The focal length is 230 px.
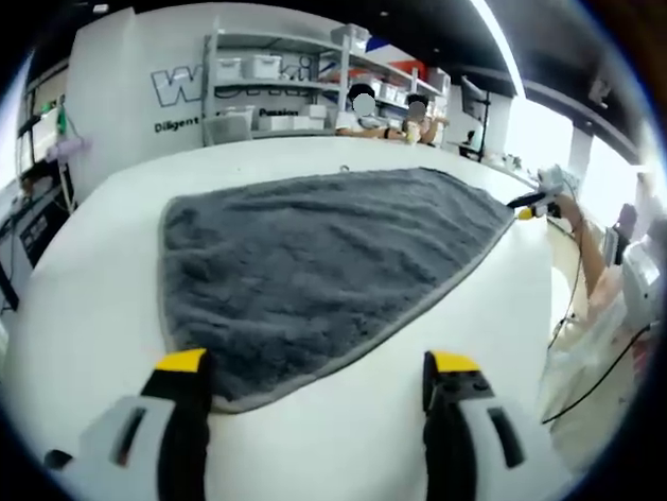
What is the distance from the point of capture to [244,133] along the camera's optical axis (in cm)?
121.4

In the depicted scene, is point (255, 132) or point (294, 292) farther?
point (255, 132)

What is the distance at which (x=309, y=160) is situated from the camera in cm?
54.4

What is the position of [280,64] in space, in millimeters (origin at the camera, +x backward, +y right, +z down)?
(-2003, -641, -2347)

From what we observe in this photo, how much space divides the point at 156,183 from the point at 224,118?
1057mm

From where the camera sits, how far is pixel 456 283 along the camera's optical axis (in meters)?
0.18

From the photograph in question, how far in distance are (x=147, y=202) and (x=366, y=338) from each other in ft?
1.39

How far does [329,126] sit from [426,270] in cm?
267.1

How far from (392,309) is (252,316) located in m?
0.10

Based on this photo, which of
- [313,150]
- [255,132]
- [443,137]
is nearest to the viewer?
[313,150]

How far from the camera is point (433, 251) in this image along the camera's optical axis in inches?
8.57

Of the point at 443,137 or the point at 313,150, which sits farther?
the point at 443,137

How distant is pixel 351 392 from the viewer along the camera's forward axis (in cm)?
10.6

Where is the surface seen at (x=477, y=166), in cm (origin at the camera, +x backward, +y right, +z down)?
(-114.7, 94.3, -54.6)

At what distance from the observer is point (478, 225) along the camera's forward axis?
0.966 feet

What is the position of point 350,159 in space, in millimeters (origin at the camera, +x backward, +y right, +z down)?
(-601, 50, -260)

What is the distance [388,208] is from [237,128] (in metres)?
1.36

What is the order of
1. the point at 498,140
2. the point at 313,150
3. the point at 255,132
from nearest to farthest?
the point at 313,150 → the point at 255,132 → the point at 498,140

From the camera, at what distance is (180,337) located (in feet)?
0.36

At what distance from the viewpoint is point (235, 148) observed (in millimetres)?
749

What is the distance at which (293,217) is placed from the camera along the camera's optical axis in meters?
0.24

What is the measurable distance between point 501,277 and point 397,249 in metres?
0.14

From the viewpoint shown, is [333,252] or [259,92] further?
[259,92]
